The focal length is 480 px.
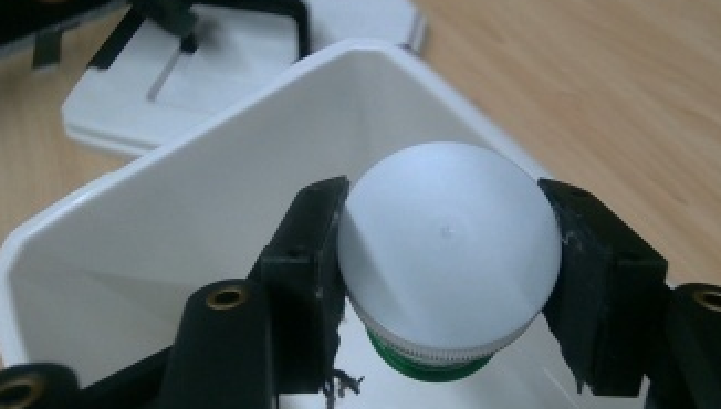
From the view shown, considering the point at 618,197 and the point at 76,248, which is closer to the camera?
the point at 76,248

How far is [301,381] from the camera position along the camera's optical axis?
8.0cm

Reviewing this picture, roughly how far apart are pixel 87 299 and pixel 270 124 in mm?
104

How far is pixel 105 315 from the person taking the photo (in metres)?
0.21

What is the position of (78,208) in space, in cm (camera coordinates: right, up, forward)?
(-10.5, -0.2, 18.5)

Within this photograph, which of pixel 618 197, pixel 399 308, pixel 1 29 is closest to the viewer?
pixel 399 308

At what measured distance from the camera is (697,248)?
271 millimetres

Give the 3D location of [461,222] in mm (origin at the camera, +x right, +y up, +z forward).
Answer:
(19, -3, 90)

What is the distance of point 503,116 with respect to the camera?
33.6cm

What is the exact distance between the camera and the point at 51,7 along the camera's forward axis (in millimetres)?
481

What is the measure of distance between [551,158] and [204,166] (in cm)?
22.3

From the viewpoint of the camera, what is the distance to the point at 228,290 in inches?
2.94

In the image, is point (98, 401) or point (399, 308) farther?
point (399, 308)

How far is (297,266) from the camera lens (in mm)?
75

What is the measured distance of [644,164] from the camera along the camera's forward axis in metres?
0.30

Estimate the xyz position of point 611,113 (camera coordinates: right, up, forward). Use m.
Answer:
(0.177, 0.064, 0.325)

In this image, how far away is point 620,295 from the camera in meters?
0.07

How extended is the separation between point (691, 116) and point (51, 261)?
377 millimetres

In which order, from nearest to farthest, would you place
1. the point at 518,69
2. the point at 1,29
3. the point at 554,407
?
the point at 554,407
the point at 518,69
the point at 1,29

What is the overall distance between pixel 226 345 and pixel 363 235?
36 mm

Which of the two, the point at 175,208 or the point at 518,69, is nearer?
the point at 175,208

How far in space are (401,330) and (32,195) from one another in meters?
0.35

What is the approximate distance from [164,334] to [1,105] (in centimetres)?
27.8
